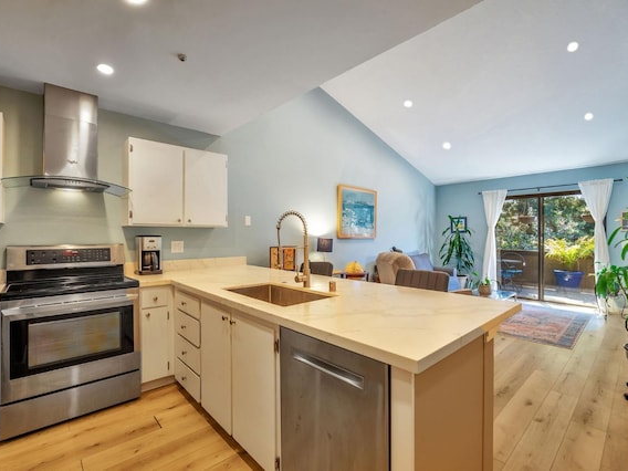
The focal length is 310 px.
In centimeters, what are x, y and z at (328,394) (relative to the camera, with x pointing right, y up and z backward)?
(6, -57, -111)

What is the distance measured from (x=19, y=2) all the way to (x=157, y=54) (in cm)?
62

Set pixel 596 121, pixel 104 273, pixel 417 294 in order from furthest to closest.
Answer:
pixel 596 121, pixel 104 273, pixel 417 294

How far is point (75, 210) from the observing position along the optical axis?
8.54 feet

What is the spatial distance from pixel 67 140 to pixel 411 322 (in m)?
2.75

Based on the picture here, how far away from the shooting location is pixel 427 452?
38.0 inches

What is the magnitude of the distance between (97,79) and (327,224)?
10.4 feet

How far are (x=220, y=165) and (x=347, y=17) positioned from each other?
1.94 meters

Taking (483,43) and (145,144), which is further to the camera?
(483,43)

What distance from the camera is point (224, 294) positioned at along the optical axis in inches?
70.6

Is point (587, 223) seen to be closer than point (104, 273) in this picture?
No

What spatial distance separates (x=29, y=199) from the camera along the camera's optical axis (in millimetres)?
2417

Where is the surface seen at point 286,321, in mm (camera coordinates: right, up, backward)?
(-109, -351, -1270)

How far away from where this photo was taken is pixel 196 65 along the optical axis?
208cm

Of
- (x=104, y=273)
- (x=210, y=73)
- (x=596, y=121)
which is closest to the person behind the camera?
(x=210, y=73)

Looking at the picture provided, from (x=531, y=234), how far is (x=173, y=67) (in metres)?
6.26

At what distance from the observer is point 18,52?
6.36ft

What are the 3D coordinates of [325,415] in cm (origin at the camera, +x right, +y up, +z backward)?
(4, -66, -113)

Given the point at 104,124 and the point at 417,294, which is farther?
the point at 104,124

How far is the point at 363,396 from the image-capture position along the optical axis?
39.2 inches

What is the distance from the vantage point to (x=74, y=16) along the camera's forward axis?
5.33ft

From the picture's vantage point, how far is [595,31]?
9.29 feet

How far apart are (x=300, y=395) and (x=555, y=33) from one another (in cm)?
387
